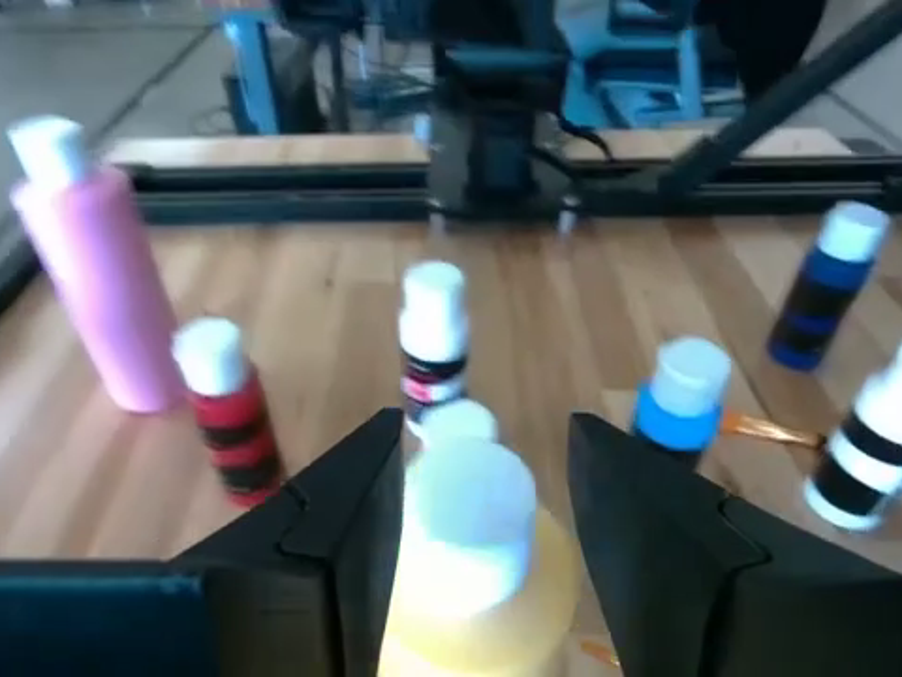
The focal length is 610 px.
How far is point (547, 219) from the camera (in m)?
0.507
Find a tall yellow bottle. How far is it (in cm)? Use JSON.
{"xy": [487, 583], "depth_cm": 11.8}
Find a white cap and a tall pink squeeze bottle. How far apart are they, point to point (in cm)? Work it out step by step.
White cap: pixel (44, 138), depth ≈ 26.6 cm
Tall pink squeeze bottle: pixel (74, 196), depth ≈ 27.5 cm
Difference in the image plane ≈ 2.5 cm
Depth difference = 27.5 − 26.6 = 0.9 cm
Total distance = √(difference in the image plane² + depth difference²) = √(2.5² + 0.9²) = 2.7 cm
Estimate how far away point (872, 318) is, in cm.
41.0
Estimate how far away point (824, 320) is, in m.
0.348
